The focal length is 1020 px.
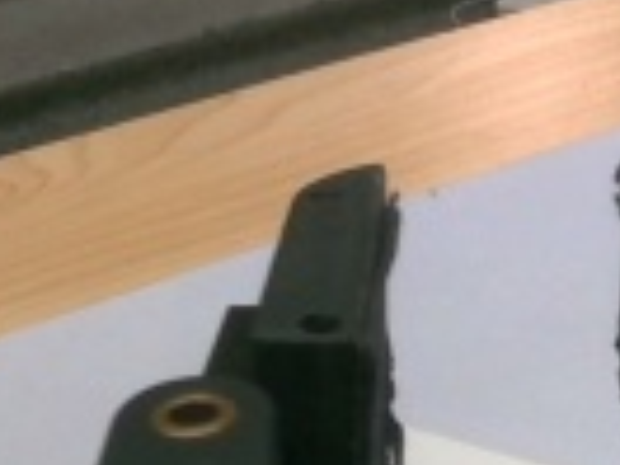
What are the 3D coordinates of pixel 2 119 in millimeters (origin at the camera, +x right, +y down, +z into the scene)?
(-393, -147, 1354)

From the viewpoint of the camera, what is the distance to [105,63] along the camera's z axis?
142.3 cm

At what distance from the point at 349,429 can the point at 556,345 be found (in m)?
0.202

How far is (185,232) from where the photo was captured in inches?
13.26

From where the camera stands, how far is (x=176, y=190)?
0.349 metres

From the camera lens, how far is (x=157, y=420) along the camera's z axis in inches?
2.85

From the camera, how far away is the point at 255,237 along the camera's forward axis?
0.333 m

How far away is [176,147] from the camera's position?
364 mm

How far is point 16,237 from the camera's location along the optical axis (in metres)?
0.338

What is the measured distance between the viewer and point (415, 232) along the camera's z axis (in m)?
0.300

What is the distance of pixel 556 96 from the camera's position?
37.4 centimetres

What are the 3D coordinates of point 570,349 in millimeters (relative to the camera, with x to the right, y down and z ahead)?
(70, 31, 268)

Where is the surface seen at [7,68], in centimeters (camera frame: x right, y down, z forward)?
(-41.0, -22.7, 143.0)
